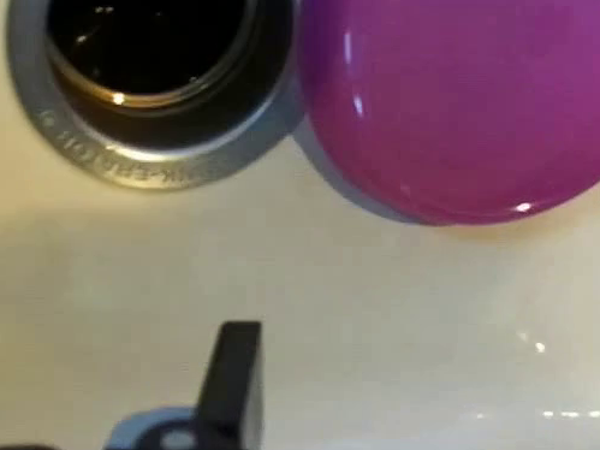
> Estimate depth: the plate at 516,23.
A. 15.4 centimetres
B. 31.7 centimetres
B. 31.7 centimetres
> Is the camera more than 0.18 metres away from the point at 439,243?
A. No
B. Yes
B. Yes
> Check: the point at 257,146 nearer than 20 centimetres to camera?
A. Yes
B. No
B. No
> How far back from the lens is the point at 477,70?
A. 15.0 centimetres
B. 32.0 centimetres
B. 32.0 centimetres
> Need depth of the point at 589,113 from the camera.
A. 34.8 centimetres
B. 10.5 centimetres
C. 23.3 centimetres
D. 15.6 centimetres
A. 34.8 centimetres
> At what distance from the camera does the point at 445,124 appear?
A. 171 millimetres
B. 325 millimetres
B. 325 millimetres
